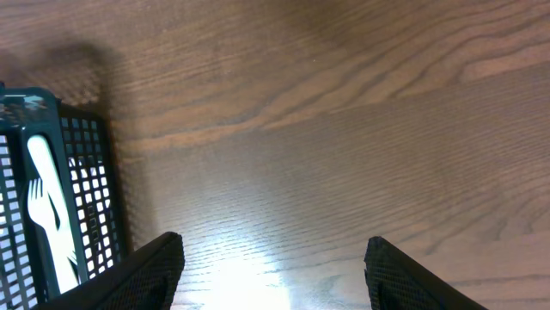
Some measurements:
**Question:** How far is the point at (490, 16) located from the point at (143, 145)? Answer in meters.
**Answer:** It comes to 0.404 meters.

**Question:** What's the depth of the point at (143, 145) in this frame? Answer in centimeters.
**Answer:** Roughly 31.9 centimeters from the viewpoint.

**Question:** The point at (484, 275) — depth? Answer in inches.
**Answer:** Approximately 12.2 inches.

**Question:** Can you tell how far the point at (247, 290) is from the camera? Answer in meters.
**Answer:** About 0.323 meters from the camera.

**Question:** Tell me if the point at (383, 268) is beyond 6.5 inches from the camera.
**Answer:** No

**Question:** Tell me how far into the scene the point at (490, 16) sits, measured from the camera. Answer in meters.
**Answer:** The point at (490, 16) sits about 0.294 meters away.

